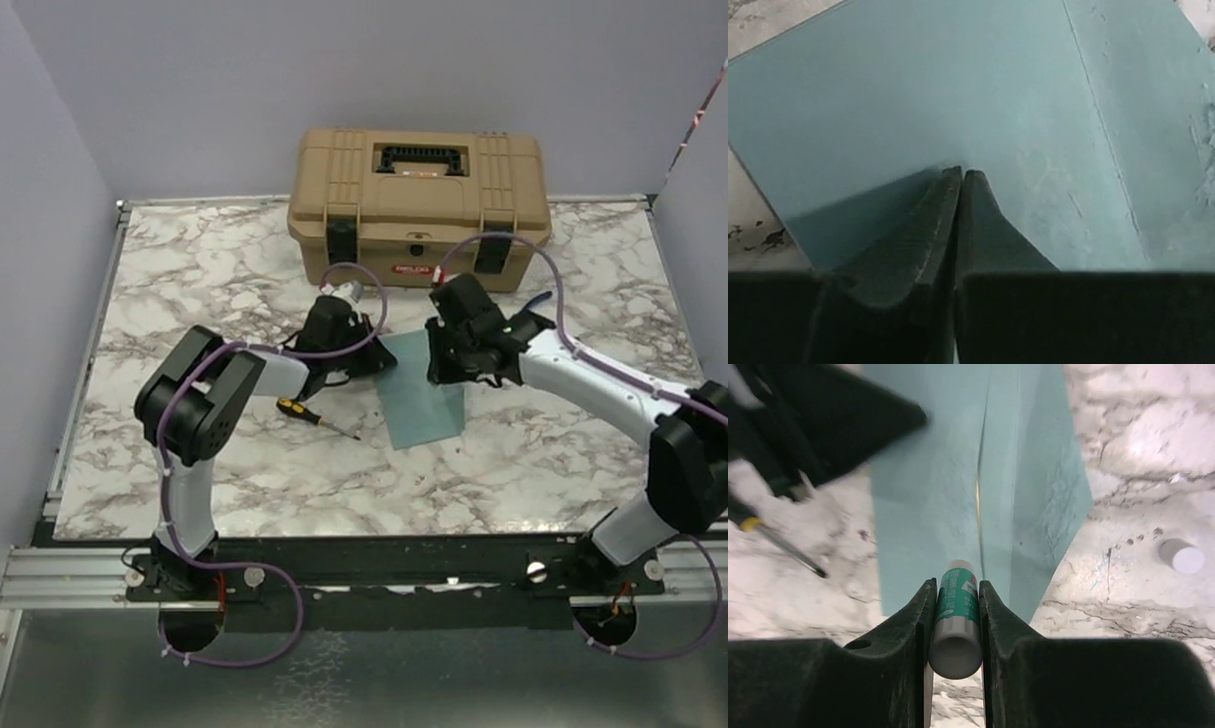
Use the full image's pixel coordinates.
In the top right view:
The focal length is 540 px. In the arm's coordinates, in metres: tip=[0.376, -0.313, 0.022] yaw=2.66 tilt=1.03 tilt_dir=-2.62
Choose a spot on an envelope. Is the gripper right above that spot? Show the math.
Envelope: pixel (956, 53)
Going straight down, the gripper lands at: (948, 179)
Gap right in the picture ≈ 0.000 m
Gap up in the picture ≈ 0.035 m
Picture right, in the arm's axes = (cos(yaw), sin(yaw)) = (cos(2.66), sin(2.66)) = (-0.886, 0.463)
Picture up, in the arm's axes = (-sin(yaw), cos(yaw)) = (-0.463, -0.886)
Move = gap right · picture right + gap up · picture up = 0.000 · (-0.886, 0.463) + 0.035 · (-0.463, -0.886) = (-0.016, -0.031) m
New position = tip + move = (0.376, -0.313) + (-0.016, -0.031) = (0.360, -0.344) m
Distance to move = √((-0.016)² + (-0.031)²) = 0.035 m
Lined up (within 0.02 m)? 0.035 ≥ 0.02, so no
